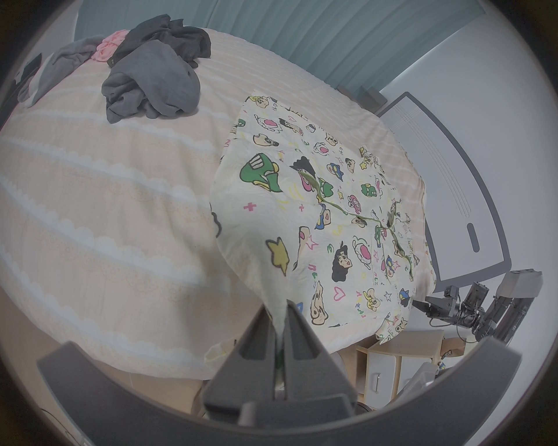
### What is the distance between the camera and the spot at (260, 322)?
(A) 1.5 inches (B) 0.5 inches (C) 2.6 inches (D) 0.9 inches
(C) 2.6 inches

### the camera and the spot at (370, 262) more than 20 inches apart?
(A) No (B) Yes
(A) No

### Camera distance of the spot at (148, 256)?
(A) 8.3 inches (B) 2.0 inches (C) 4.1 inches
(C) 4.1 inches

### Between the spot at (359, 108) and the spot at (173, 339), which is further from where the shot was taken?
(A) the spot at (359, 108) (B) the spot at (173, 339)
(A) the spot at (359, 108)

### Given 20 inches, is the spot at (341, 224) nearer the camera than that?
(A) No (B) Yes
(B) Yes

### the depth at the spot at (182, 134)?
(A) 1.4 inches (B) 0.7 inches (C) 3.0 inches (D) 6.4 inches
(D) 6.4 inches

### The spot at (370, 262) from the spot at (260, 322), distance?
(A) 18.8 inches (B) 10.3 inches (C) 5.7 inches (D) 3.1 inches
(B) 10.3 inches

